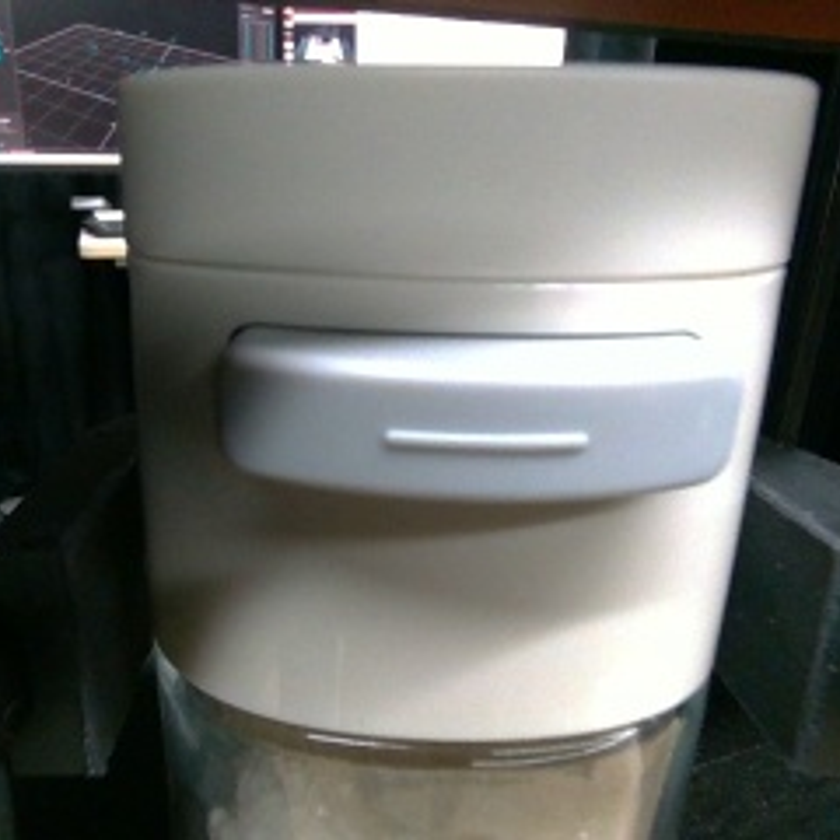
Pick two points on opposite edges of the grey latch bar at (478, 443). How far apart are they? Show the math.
Actual size ~ 1.1 cm
Opposite edges: (477, 502), (480, 338)
Size in pixels = sqrt((480 - 477)**2 + (502 - 338)**2) = 164 px
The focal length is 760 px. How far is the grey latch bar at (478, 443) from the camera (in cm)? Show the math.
Depth = focal length * actual size / size in pixels = 760 * 1.1 / 164 = 5.1 cm
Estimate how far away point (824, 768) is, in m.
0.074
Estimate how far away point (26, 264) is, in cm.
168.5
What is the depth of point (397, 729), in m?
0.064
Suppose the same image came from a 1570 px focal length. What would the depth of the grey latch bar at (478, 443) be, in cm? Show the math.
Depth = focal length * actual size / size in pixels = 1570 * 1.1 / 164 = 10.5 cm
